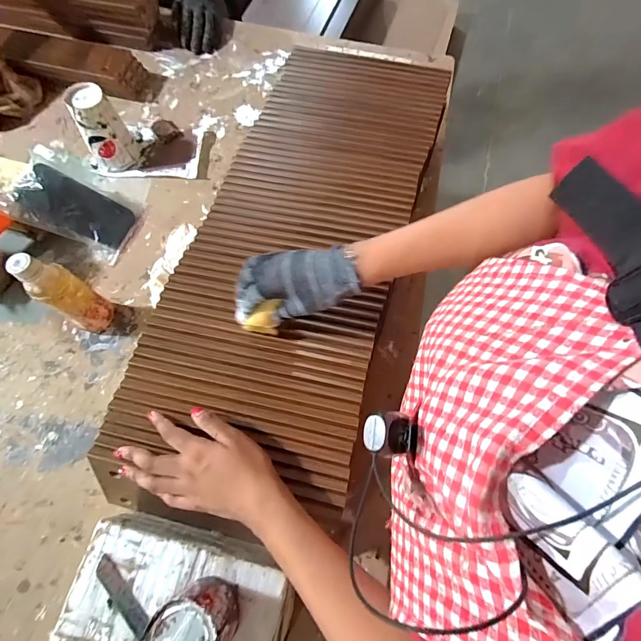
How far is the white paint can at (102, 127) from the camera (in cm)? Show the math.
Edges: (76, 83), (126, 170)
Actual size: about 18.3 cm
Apparent size = sqrt((126 - 76)^2 + (170 - 83)^2) = 100 px
Focal length: about 360 px
Distance = focal length * actual size / apparent size = 360 * 18.3 / 100 = 65.9 cm
